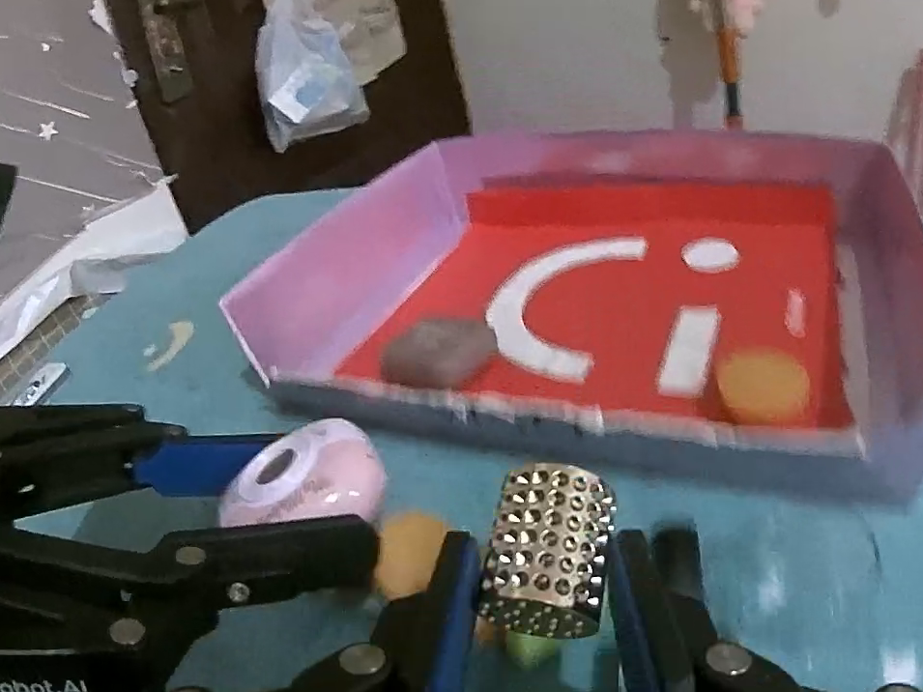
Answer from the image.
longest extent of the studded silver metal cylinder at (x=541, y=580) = 1.4 inches
